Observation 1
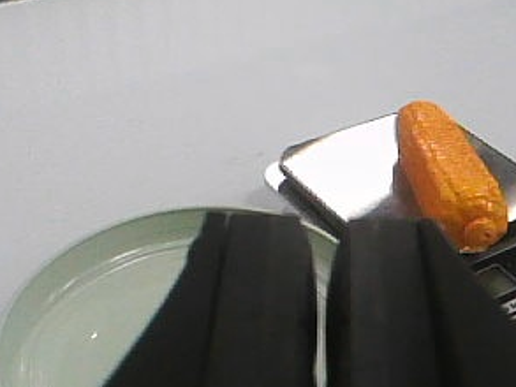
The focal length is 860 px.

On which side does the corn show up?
right
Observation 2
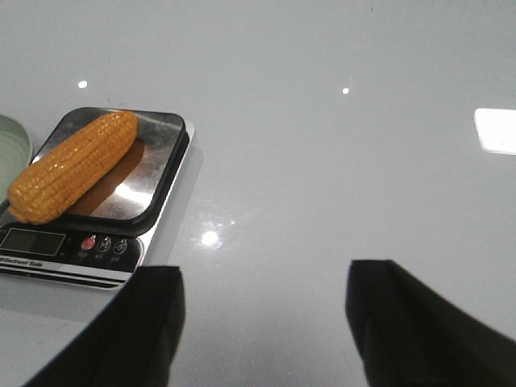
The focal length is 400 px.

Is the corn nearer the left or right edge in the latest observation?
left
